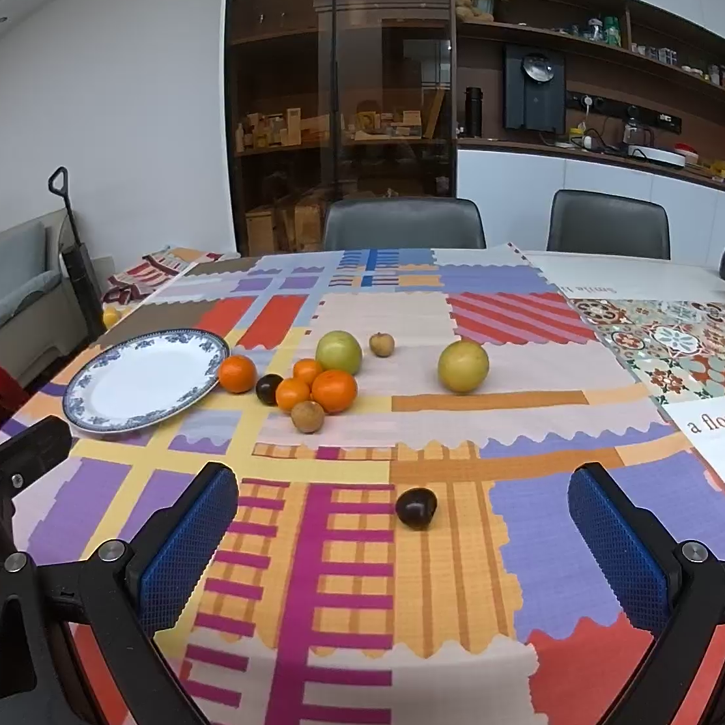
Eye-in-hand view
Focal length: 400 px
1. What's the minimum gripper opening that fits around the small dark round plum? I need it in inches.
1.0
2. What is the depth value of the small dark round plum? I need it in inches.
9.5
3. please estimate depth for the blue-rimmed white plate
I need it in inches.
12.8
